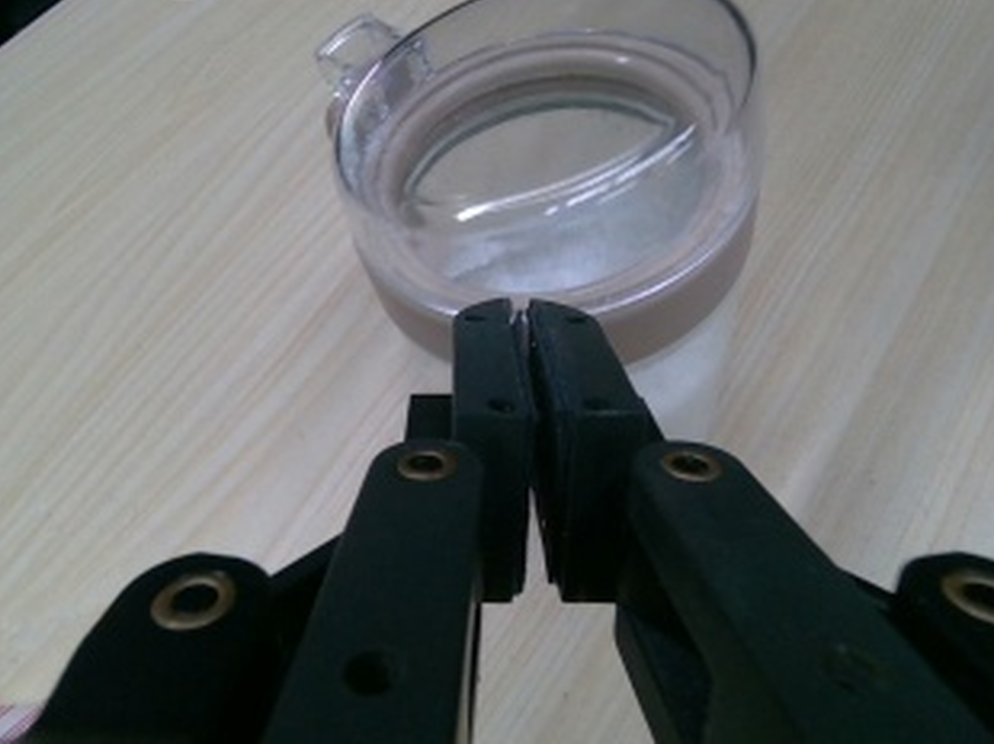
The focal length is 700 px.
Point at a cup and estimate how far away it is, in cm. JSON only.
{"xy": [543, 123], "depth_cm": 15.6}
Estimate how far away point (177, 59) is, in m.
0.365
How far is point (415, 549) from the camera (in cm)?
6.2
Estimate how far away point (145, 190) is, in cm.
31.1
